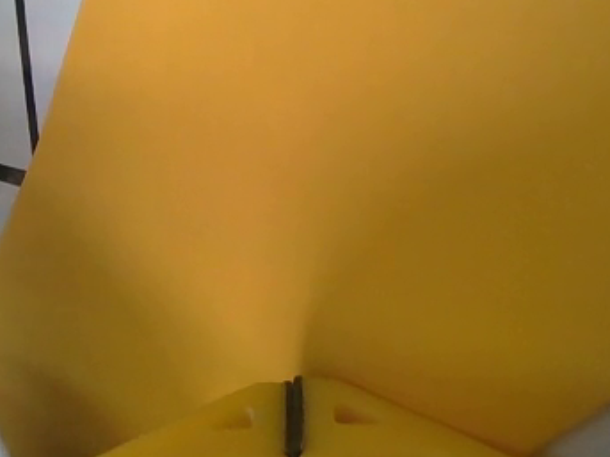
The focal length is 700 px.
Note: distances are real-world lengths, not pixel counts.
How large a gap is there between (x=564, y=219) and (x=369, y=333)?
0.03 m

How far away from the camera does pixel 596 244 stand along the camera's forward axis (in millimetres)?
66

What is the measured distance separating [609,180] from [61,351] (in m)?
0.12

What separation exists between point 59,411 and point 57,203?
0.165 ft

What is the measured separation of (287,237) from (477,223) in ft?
0.09

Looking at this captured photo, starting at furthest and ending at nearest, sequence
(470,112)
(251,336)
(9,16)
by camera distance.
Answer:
(9,16) → (251,336) → (470,112)

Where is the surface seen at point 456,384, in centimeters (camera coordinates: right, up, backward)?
(1.7, -1.7, -8.1)

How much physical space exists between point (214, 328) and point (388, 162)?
0.04 meters

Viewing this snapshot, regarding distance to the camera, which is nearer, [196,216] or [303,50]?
[303,50]

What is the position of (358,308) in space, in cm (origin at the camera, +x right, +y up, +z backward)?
(0.7, -1.0, -8.8)

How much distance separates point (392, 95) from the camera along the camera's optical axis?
7.7 cm

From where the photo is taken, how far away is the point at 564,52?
63mm

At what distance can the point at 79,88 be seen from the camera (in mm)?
122

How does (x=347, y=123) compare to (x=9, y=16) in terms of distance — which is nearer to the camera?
(x=347, y=123)

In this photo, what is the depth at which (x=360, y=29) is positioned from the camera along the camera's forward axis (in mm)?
78

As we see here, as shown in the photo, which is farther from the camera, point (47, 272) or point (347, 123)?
point (47, 272)

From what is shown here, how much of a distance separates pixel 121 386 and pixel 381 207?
0.247 feet

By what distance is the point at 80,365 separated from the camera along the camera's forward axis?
0.475ft

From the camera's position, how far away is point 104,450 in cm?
14.6

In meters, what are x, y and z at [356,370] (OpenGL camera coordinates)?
(0.006, -0.018, -0.091)

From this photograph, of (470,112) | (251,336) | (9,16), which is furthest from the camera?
(9,16)

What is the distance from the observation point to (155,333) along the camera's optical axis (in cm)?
12.2

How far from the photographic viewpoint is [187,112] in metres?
0.10
